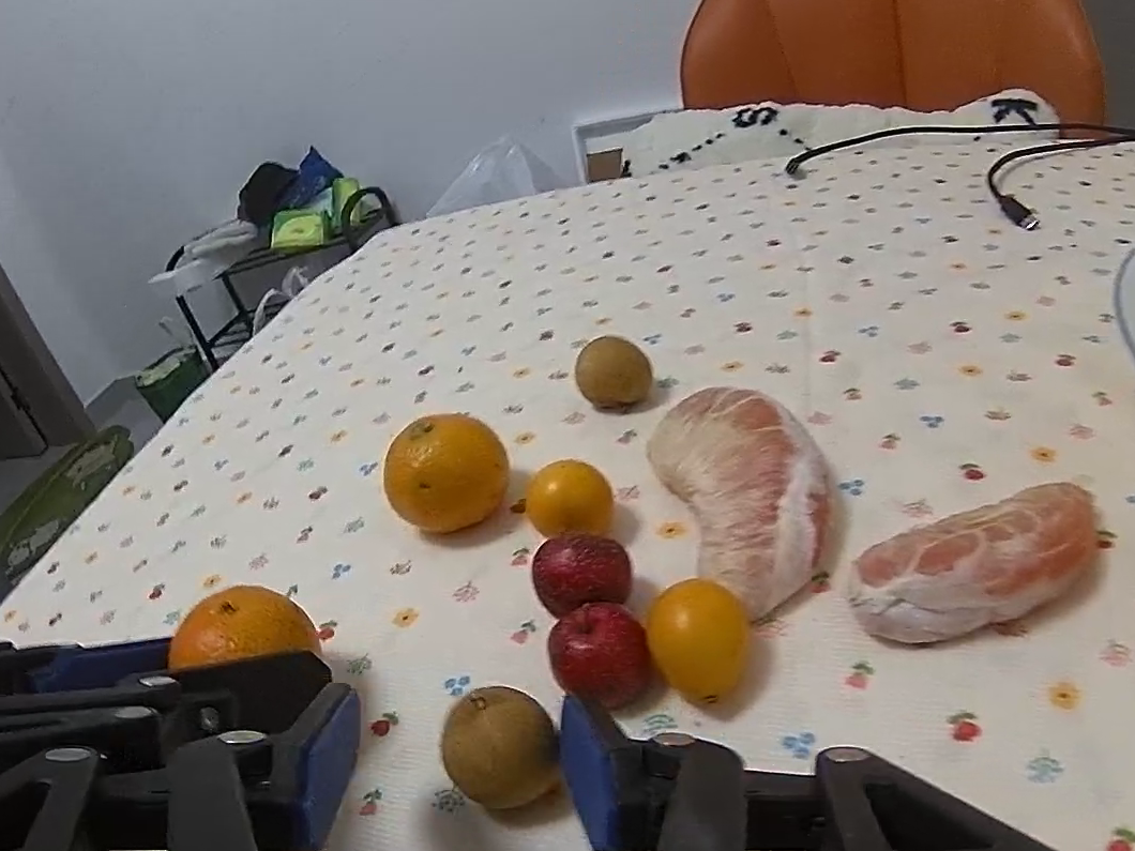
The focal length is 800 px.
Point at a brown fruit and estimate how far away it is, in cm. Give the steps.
Location: (497, 740)
Edge pixels: (494, 686), (504, 810)
Apparent size = sqrt((504 - 494)**2 + (810 - 686)**2) = 124 px
Real size ~ 2.7 cm
Distance from the camera = focal length * real size / apparent size = 800 * 2.7 / 124 = 17.4 cm
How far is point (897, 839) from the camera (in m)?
0.073
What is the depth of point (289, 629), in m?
0.200
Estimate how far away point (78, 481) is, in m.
2.365
